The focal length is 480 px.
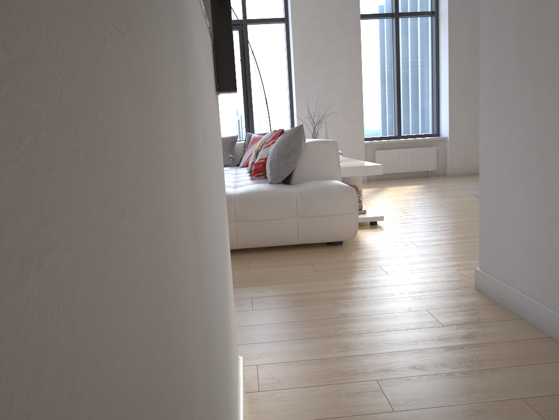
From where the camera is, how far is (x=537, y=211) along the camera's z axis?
5.99 feet

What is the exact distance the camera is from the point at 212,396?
58cm

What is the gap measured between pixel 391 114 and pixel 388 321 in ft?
20.2

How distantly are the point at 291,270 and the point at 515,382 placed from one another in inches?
59.3

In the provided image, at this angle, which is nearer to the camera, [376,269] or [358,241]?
[376,269]

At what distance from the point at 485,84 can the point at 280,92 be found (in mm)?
5555

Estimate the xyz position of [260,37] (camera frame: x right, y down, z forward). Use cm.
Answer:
(-29, -261, 733)

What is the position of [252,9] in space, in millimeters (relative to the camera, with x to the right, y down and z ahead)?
(-405, -3002, 7265)

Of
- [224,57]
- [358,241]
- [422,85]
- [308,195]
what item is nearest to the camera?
[224,57]

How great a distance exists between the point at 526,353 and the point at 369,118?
6319 millimetres

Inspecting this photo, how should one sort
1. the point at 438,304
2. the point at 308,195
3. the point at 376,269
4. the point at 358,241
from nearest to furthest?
1. the point at 438,304
2. the point at 376,269
3. the point at 308,195
4. the point at 358,241

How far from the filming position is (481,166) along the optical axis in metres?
2.24

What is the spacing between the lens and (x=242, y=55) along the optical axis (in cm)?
731

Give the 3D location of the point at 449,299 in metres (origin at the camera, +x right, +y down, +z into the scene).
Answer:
(0.77, 0.41, 2.21)

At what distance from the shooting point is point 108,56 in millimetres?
211

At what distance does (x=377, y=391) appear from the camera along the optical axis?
1476mm

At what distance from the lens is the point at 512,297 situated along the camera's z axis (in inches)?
79.5

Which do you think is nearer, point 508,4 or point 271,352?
point 271,352

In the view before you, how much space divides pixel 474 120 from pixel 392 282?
5.64 meters

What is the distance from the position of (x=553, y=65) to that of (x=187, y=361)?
5.77 feet

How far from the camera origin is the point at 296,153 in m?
3.54

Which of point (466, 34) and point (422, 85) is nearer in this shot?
point (466, 34)

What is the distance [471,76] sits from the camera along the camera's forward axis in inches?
284
